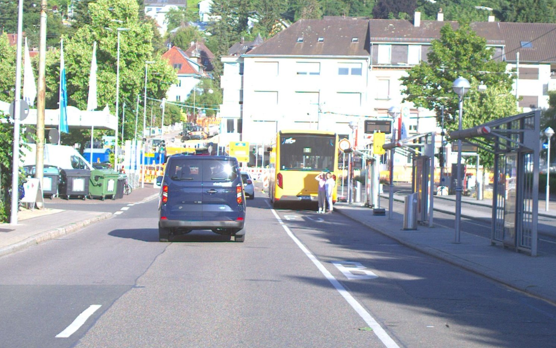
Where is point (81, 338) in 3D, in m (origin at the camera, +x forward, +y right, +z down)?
(11.95, -1.85, 1.53)

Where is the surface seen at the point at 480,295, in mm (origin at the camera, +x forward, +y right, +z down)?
(17206, 2725, 1617)

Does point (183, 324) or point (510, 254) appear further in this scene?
point (510, 254)

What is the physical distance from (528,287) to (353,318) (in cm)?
530

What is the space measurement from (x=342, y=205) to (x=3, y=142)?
61.1ft

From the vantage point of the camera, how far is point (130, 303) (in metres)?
15.2

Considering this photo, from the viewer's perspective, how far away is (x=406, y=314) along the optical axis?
1443 centimetres

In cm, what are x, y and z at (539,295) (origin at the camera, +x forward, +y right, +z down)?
(1760, 359, 166)

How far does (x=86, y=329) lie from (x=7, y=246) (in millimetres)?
13020

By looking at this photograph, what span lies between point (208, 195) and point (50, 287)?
35.5ft

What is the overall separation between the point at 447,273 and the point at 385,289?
11.0 feet

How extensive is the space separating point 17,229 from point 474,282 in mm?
14806

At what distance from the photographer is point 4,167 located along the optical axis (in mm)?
33444

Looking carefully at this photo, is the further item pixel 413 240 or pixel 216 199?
pixel 413 240

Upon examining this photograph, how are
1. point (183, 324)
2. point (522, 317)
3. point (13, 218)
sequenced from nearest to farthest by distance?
point (183, 324)
point (522, 317)
point (13, 218)

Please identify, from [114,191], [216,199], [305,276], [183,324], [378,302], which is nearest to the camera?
[183,324]

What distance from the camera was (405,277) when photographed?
64.9 ft

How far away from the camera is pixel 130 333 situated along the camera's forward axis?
12364 mm

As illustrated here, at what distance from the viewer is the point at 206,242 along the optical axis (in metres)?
28.9

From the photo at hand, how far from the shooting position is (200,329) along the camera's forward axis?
1276cm

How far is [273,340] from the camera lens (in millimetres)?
11888

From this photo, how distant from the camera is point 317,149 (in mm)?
51632
